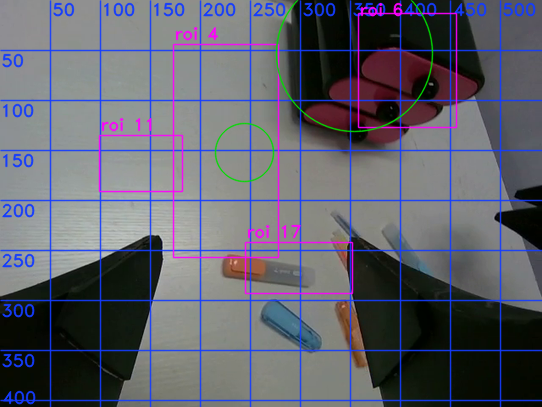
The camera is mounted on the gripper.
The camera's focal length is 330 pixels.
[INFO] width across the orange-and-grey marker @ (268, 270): 2.5 centimeters
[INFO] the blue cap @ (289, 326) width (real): 2.7 centimeters
